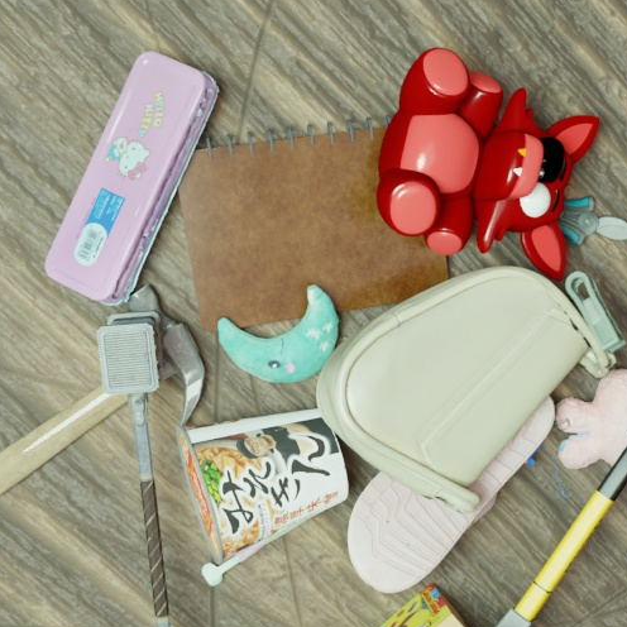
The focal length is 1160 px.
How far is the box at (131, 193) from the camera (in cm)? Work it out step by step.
Opposite edges: (182, 63), (81, 295)
True size ≈ 21.4 cm
Size in pixels = sqrt((182 - 81)^2 + (295 - 63)^2) = 253 px
Depth = focal length * true size / size in pixels = 1160 * 21.4 / 253 = 98.1 cm
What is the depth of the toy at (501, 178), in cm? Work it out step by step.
Opposite edges: (383, 134), (570, 178)
True size ≈ 16.5 cm
Size in pixels = sqrt((570 - 383)^2 + (178 - 134)^2) = 192 px
Depth = focal length * true size / size in pixels = 1160 * 16.5 / 192 = 99.7 cm
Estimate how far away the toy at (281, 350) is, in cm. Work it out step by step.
Opposite edges: (229, 357), (338, 315)
True size ≈ 10.4 cm
Size in pixels = sqrt((338 - 229)^2 + (357 - 315)^2) = 117 px
Depth = focal length * true size / size in pixels = 1160 * 10.4 / 117 = 103.1 cm
